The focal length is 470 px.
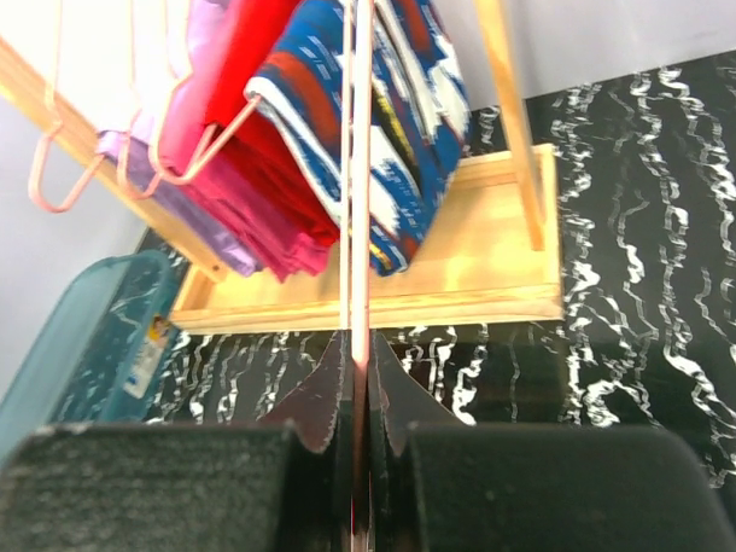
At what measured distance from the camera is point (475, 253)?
628 millimetres

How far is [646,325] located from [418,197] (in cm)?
27.6

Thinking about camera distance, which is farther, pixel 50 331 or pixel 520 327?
pixel 50 331

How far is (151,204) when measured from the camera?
0.679 m

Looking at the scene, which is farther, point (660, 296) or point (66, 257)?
point (66, 257)

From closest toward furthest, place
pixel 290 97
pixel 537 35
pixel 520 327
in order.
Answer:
pixel 290 97, pixel 520 327, pixel 537 35

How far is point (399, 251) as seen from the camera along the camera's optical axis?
1.597 ft

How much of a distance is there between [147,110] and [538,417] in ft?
1.611

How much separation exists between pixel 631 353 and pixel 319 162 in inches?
14.57

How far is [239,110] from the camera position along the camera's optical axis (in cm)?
38.4

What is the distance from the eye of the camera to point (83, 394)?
791 millimetres

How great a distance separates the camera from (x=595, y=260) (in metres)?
0.561

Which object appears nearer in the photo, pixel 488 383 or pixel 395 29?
pixel 395 29

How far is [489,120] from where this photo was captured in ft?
2.542

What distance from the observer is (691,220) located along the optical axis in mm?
539

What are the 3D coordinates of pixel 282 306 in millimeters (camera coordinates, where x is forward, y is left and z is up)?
(653, 117, -42)

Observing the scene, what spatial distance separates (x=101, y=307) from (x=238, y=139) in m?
0.648

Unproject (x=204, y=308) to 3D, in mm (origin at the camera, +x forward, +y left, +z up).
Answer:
(776, 269, -54)

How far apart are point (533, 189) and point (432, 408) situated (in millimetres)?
473

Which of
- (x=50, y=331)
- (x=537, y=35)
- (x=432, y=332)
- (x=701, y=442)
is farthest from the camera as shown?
(x=50, y=331)

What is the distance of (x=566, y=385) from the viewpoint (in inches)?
19.38

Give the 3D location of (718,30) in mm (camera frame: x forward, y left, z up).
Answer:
(644, -479, 334)

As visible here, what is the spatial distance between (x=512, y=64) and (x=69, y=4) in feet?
2.464
